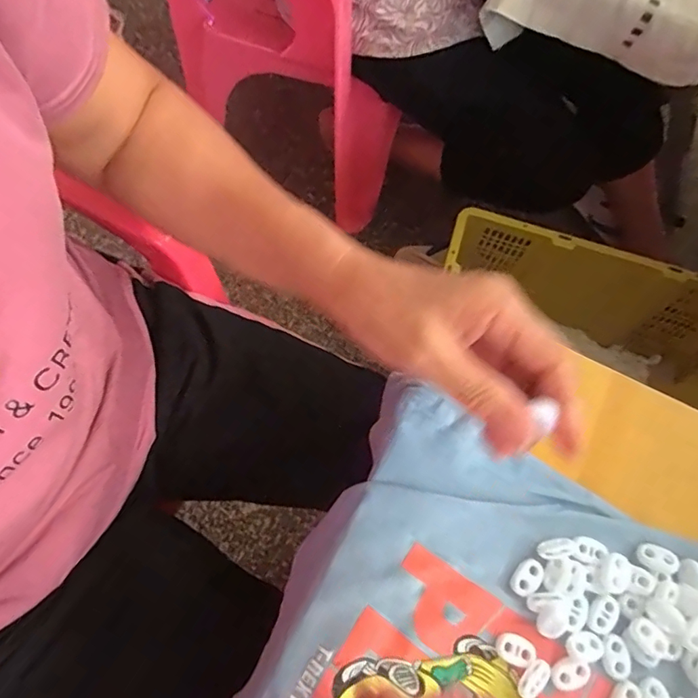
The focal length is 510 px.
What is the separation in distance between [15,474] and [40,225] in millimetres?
128

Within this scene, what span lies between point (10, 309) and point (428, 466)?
0.243m

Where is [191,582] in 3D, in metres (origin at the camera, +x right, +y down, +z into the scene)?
(-0.144, 0.214, 0.467)

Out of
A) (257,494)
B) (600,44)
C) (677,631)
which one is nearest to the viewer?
(677,631)

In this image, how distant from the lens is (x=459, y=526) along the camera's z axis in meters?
0.313

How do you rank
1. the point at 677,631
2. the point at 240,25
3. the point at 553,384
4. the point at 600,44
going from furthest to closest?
the point at 240,25 > the point at 600,44 > the point at 677,631 > the point at 553,384

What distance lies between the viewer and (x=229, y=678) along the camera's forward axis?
1.421 ft

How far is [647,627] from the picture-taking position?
292 millimetres

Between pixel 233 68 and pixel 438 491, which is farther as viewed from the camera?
pixel 233 68

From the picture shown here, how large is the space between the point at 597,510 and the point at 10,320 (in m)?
0.340

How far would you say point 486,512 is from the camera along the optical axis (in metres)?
0.316

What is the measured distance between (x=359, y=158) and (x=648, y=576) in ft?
2.191

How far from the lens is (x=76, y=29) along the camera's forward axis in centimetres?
26.2

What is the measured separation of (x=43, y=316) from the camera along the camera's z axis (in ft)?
0.780

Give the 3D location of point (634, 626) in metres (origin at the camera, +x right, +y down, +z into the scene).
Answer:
(0.165, 0.161, 0.295)

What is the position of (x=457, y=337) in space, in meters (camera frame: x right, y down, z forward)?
(0.052, -0.005, 0.245)

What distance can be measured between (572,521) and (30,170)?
1.142ft

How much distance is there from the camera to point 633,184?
0.838 metres

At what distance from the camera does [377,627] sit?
29.5 cm

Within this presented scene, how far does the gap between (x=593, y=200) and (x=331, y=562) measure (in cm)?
99.4

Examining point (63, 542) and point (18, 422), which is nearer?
point (18, 422)

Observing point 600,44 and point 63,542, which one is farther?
point 600,44

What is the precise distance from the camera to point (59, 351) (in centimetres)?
25.0
